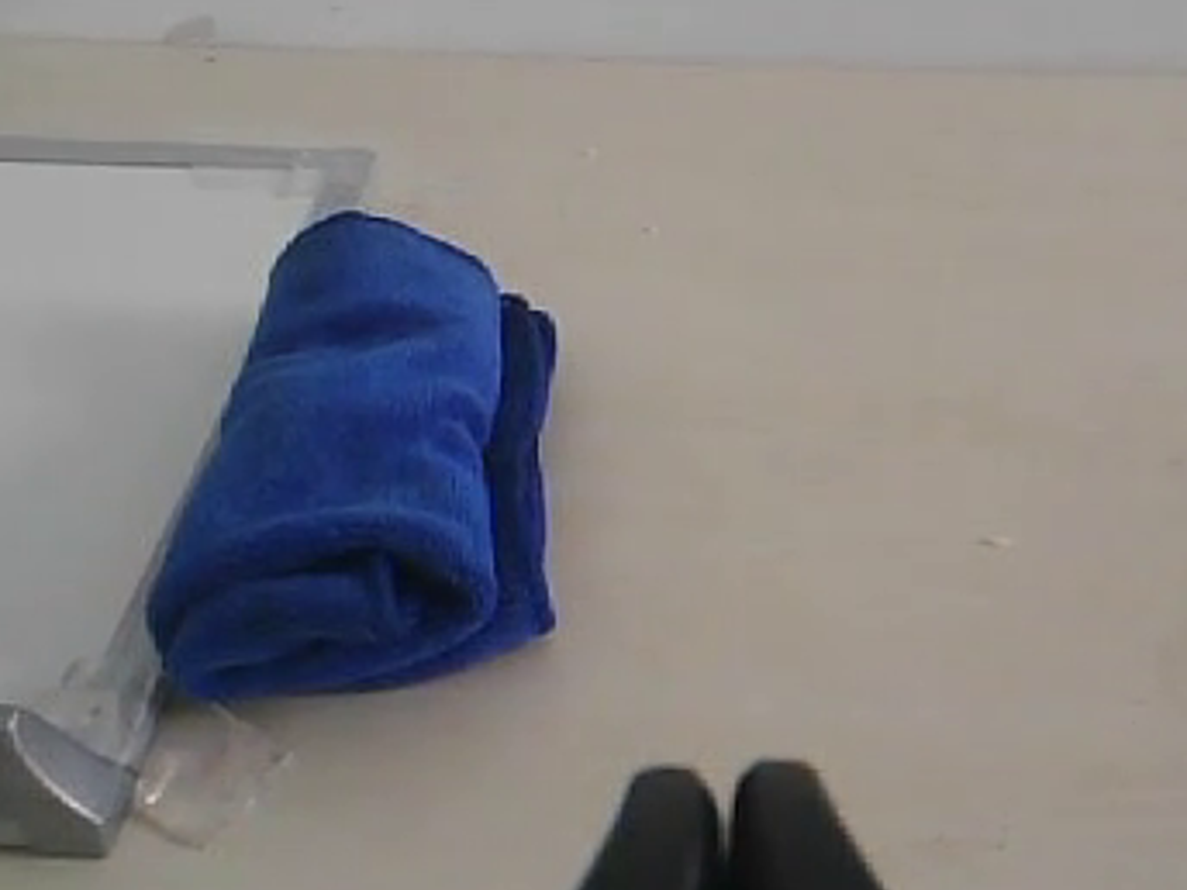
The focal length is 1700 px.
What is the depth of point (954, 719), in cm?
37.9
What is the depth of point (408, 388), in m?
0.415
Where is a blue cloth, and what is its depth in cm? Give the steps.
Pixel: (357, 546)
Edge pixels: (212, 457), (536, 457)
Size in pixels = 536 − 212 = 324 px
True size ≈ 7.7 cm
Distance = focal length × true size / size in pixels = 1700 × 7.7 / 324 = 40.4 cm
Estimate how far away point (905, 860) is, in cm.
34.6
